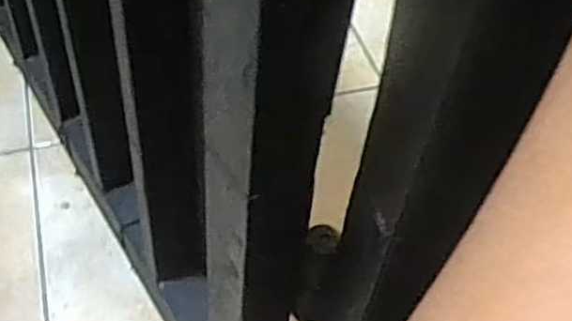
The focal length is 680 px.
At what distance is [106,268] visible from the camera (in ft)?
2.019

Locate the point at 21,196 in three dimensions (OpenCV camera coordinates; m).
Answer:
(-0.261, 0.036, 0.649)

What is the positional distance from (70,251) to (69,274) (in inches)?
0.98

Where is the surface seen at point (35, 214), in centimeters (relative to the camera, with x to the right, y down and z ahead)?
(-24.2, 5.3, 63.9)

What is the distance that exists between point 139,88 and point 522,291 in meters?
0.720

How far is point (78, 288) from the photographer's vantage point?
60.4 cm

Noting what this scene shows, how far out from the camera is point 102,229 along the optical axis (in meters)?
0.640

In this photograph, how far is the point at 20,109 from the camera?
2.316 feet

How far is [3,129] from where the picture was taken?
69.5cm

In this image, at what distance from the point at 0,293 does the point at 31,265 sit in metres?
0.037

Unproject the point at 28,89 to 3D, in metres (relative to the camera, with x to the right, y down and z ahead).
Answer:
(-0.287, -0.079, 0.731)

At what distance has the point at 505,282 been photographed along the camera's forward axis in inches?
5.57

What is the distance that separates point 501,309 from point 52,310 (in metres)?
0.520

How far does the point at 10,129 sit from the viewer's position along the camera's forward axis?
69.4 cm

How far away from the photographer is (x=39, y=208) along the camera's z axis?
643 millimetres

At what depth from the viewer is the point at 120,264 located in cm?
61.7
